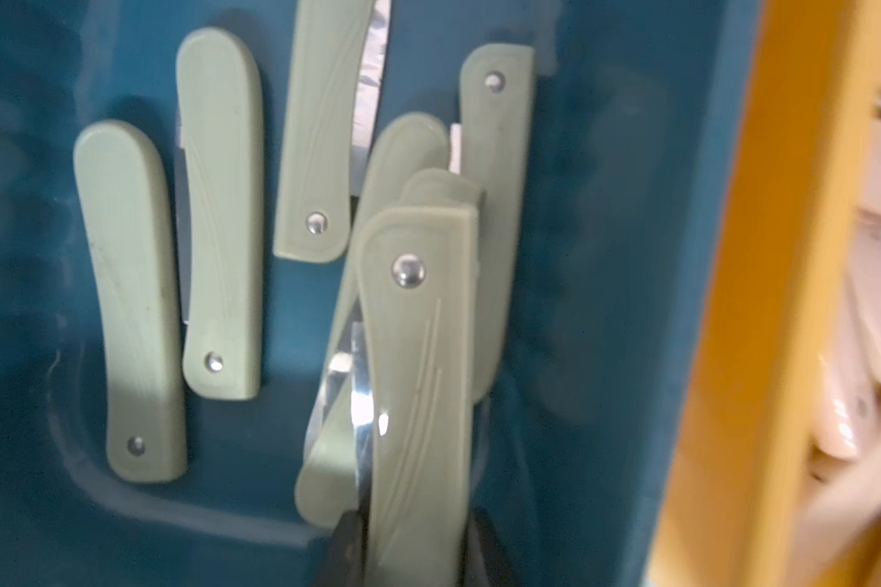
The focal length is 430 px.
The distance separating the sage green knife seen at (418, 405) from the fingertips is 0.034 m.
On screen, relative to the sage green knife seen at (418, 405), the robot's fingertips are lower.
